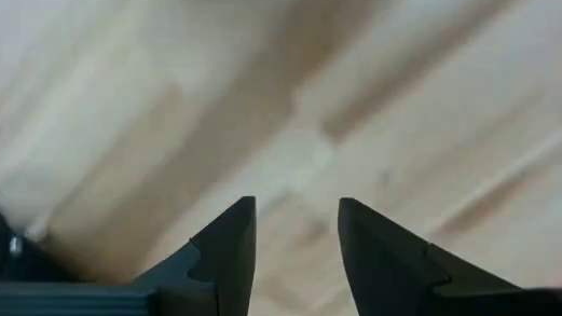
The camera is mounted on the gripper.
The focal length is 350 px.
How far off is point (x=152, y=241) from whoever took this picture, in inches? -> ~10.1 in
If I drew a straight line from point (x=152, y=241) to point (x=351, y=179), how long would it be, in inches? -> ~5.9 in
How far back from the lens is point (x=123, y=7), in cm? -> ~20.5 cm
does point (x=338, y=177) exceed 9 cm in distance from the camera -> Yes
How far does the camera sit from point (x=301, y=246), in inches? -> ~9.9 in
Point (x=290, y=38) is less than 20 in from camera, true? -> Yes
